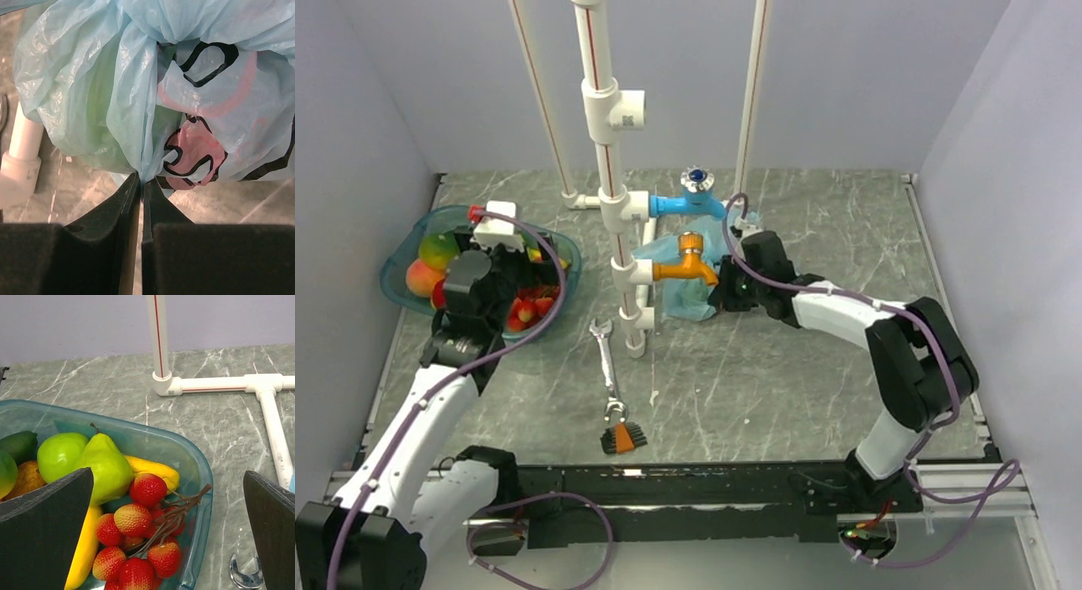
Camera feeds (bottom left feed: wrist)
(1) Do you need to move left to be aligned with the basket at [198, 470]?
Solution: no
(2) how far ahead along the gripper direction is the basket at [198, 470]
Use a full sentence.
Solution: The forward offset of the basket at [198, 470] from the gripper's fingertips along the gripper's pointing direction is 0.101 m.
